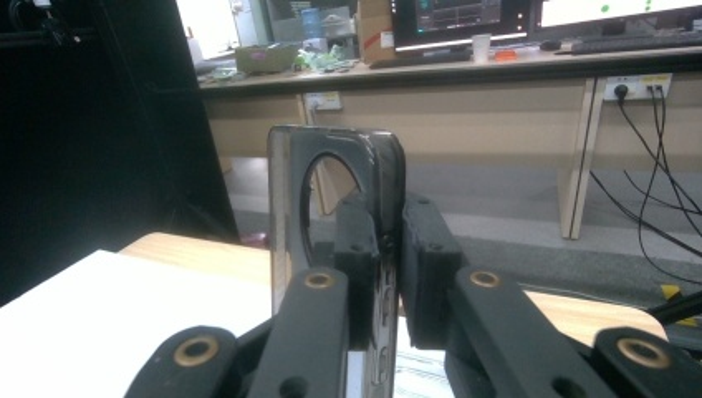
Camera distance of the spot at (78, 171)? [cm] 129.8 centimeters
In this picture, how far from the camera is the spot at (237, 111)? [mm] 1887 millimeters
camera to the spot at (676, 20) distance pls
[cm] 136.6 centimeters
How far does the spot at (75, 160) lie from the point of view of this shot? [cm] 128.5 centimeters
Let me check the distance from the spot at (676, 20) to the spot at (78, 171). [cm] 230.3 centimeters
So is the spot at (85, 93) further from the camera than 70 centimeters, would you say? Yes
